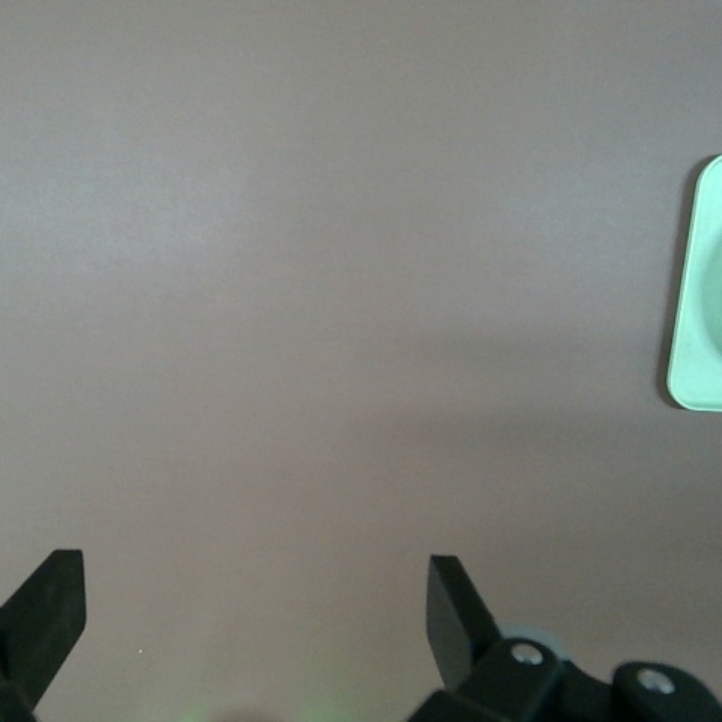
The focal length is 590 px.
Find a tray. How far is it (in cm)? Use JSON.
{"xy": [715, 376], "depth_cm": 61.9}
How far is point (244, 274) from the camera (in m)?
0.62
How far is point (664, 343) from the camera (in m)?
0.62
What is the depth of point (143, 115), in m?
0.60
